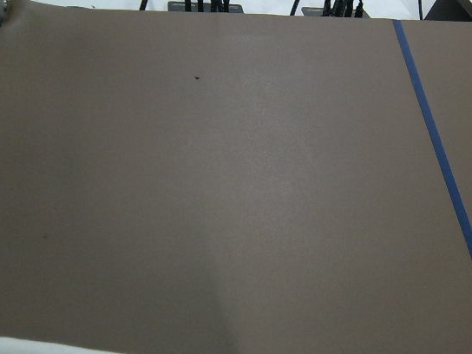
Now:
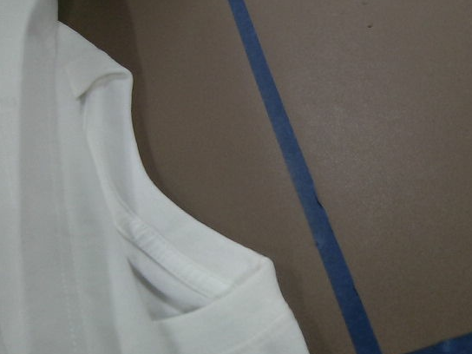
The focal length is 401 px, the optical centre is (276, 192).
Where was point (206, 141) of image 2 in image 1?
out of view
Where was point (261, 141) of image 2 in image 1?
out of view
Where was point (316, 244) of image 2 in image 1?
out of view
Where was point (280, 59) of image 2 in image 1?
out of view
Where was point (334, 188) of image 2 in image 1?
out of view
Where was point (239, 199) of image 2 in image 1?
out of view
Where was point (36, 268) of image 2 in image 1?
out of view
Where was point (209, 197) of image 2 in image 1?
out of view
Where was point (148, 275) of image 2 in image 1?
out of view
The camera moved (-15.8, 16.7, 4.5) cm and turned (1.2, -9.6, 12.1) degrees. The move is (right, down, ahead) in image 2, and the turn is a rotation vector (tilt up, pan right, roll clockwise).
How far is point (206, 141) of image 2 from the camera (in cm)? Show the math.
Same point in image 1: out of view, so can't triangulate
Estimated depth ~ 21.9 cm
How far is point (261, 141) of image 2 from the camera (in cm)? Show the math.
Same point in image 1: out of view, so can't triangulate
Estimated depth ~ 21.7 cm
